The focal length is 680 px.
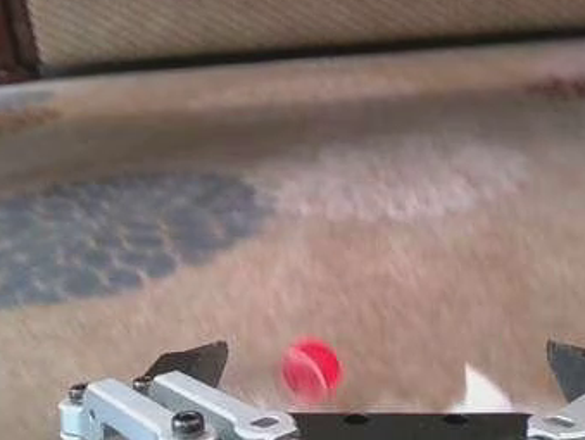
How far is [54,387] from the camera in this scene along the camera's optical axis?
17.97 inches

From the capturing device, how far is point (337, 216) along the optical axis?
689 millimetres

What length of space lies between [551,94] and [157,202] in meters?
0.729

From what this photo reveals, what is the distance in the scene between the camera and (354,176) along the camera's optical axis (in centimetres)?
80.9

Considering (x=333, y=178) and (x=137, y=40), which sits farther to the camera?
(x=137, y=40)

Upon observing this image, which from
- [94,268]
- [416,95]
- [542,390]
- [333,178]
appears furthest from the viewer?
[416,95]

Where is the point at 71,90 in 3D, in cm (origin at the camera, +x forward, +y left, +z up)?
(165.2, 52.1, 30.9)

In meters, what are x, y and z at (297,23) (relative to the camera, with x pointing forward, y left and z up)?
(1.722, -0.015, 0.504)

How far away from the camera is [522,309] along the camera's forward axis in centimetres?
47.6

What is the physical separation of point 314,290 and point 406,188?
0.820 ft

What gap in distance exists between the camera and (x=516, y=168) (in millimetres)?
776

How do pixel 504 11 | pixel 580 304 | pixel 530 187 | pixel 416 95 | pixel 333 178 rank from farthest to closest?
pixel 504 11 → pixel 416 95 → pixel 333 178 → pixel 530 187 → pixel 580 304

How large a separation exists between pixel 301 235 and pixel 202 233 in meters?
0.103

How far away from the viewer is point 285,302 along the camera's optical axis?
530 millimetres

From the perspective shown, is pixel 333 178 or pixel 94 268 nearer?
pixel 94 268

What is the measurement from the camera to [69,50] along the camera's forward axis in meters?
1.779

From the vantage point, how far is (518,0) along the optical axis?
1678 millimetres

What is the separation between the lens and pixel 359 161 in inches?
33.94

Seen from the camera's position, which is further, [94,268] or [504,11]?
[504,11]

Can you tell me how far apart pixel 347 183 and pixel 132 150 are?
1.313ft

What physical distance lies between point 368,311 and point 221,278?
141 mm

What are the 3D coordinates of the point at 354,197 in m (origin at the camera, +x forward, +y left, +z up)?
(0.741, -0.069, 0.025)

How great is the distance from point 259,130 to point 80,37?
0.889 meters
